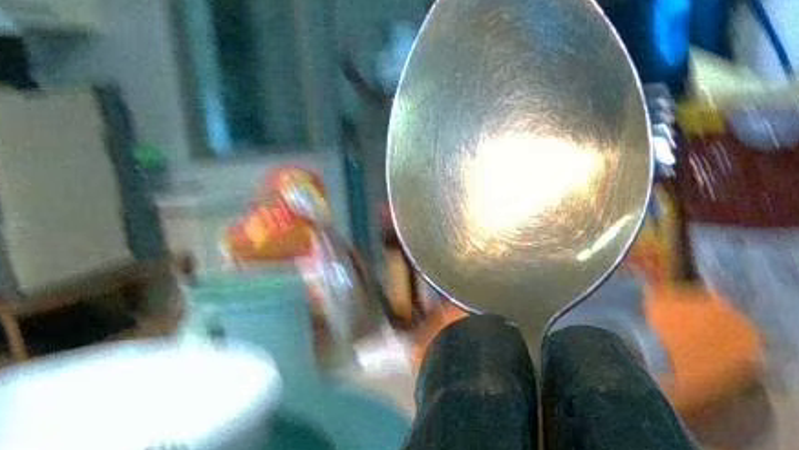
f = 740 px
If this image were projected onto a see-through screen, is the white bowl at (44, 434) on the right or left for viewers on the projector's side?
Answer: left
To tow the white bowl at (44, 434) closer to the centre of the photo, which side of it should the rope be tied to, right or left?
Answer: right
